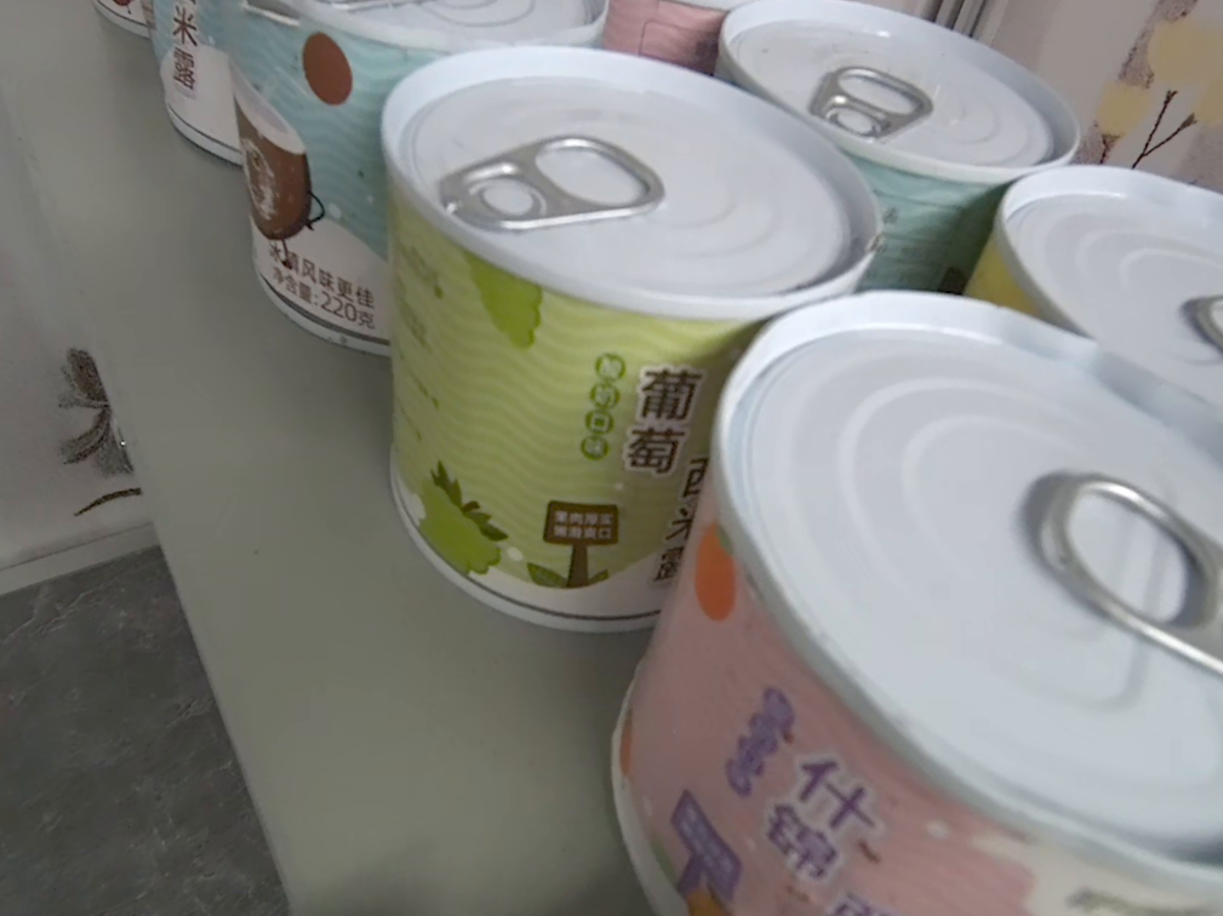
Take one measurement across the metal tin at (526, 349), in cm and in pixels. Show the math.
True size ≈ 9.0 cm
Opposite edges: (413, 534), (694, 75)
Size in the image = √((694 - 413)² + (534 - 75)²) = 538 px
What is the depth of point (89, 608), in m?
0.511
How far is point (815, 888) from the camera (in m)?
0.083
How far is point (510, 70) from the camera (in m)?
0.137
